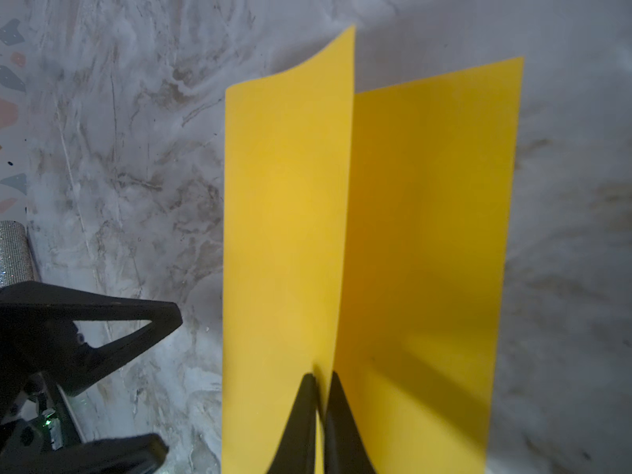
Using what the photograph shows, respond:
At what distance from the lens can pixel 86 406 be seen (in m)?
0.327

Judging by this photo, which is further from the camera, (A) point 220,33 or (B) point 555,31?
(A) point 220,33

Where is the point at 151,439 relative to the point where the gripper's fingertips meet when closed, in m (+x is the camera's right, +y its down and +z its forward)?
(-0.061, 0.020, 0.004)

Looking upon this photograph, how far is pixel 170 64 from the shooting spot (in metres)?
0.178

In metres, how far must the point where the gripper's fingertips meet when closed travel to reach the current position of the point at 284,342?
0.035

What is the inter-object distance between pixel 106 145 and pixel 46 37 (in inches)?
8.92

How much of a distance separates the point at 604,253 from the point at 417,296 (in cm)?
4.9

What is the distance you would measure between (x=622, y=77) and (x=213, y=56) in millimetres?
170

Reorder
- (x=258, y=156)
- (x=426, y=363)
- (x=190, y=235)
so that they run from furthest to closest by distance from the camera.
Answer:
(x=190, y=235)
(x=258, y=156)
(x=426, y=363)

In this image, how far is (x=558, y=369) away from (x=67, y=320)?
20.7cm

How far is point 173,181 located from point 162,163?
0.059 feet

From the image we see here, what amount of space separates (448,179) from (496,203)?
0.049 feet

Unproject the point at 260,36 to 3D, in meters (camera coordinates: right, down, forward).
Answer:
(-0.027, -0.092, 0.129)

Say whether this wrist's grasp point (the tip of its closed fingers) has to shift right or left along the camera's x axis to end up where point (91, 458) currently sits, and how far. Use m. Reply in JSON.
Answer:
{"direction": "left", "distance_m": 0.075}

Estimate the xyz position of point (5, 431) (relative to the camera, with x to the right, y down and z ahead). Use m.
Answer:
(-0.144, 0.084, 0.126)

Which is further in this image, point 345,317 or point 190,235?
point 190,235

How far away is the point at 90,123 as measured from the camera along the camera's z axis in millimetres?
268

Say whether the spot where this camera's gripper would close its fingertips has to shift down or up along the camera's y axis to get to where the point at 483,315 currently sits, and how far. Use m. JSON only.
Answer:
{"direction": "up", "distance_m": 0.027}

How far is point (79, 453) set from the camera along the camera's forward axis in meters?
0.090

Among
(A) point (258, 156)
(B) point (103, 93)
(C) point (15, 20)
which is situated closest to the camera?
(A) point (258, 156)

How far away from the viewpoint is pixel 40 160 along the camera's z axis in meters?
0.384

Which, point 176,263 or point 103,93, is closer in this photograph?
point 176,263

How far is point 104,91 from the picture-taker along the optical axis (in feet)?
0.795

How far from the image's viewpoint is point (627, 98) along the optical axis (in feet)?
0.206

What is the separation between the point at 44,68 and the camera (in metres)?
0.347

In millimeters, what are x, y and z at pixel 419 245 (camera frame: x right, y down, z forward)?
(35, 3, 90)

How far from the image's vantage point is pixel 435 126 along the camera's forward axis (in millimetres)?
85
